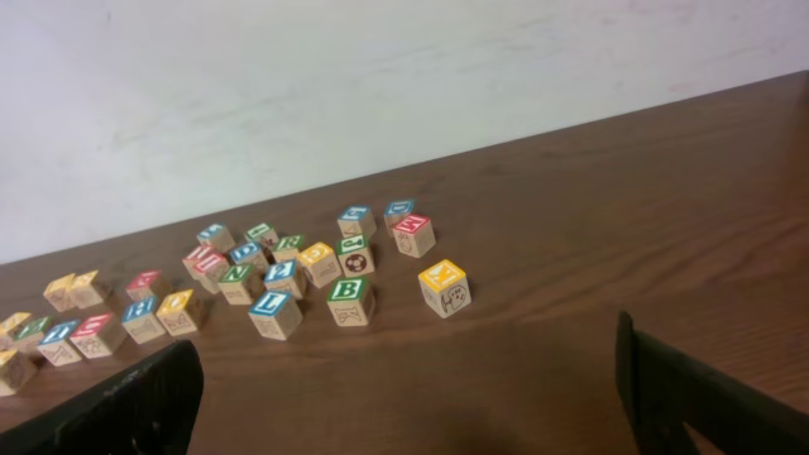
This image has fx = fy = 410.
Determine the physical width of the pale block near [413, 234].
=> 39 millimeters.
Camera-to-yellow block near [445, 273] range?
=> 332 millimeters.
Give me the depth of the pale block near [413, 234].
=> 400 millimeters.
